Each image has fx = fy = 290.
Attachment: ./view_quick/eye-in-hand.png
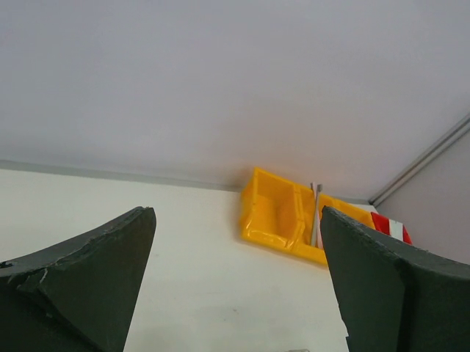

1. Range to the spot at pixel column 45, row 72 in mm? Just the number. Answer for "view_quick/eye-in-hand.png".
447
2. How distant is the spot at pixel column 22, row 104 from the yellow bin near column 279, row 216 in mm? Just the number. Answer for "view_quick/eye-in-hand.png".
571
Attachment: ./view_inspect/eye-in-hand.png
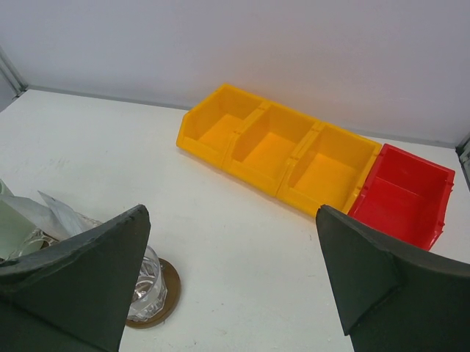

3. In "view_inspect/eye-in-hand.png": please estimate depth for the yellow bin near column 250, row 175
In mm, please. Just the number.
537
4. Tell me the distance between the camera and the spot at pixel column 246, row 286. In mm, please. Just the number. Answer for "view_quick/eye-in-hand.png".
567
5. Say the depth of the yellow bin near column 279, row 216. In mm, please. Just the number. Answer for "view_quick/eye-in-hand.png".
721
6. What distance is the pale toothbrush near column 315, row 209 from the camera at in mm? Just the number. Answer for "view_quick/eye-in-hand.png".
722
